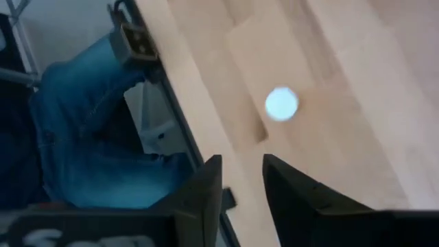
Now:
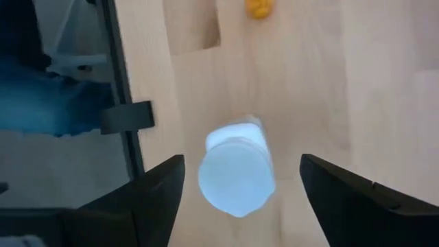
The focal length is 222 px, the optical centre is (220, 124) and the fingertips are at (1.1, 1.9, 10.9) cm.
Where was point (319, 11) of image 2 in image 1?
[337, 97]
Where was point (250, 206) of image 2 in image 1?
out of view
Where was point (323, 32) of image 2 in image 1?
[346, 111]
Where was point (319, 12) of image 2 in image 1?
[338, 98]
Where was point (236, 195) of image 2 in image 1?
out of view
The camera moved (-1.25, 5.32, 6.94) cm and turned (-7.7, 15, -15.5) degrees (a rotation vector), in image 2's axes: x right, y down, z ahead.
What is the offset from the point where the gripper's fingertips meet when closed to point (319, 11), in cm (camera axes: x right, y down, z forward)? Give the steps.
In image 1: (337, 97)
Lens distortion: small
Without the rotation = (337, 97) rotated by (7.7, -15, 15.5) degrees = (279, 93)
Parallax in y = 93 - 11 = 82 px
Pixels from centre = 93 - 124 = -31 px
Depth = (focal length · move down - pixels from centre · move ahead) / parallax = (222 · 5.32 - (-31) · 6.94) / 82 = (1181.04 - (-215.14)) / 82 = 1396.18 / 82 = 17.0 cm
Right of the camera = (x - centre x) · depth / focal length = (319 - 220) · 17.0 / 222 = 7.6 cm
Down from the camera = (y - centre y) · depth / focal length = (11 - 124) · 17.0 / 222 = -8.7 cm
Offset = (right, down, depth) - fingertips = (7.6, -8.7, 17.0) - (1.1, 1.9, 10.9) = (6.5, -10.6, 6.1) cm
If I closed now, would that point be between the fingertips? no
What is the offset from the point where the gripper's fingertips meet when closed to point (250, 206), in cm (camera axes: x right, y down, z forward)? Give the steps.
In image 1: out of view, so can't triangulate
Depth by eye ≈ 11.3 cm
Right of the camera = (x - centre x) · depth / focal length = (250 - 220) · 11.3 / 222 = 1.5 cm
Down from the camera = (y - centre y) · depth / focal length = (206 - 124) · 11.3 / 222 = 4.2 cm
Offset = (right, down, depth) - fingertips = (1.5, 4.2, 11.3) - (1.1, 1.9, 10.9) = (0.4, 2.3, 0.4) cm
If I closed now, would that point be between the fingertips? no
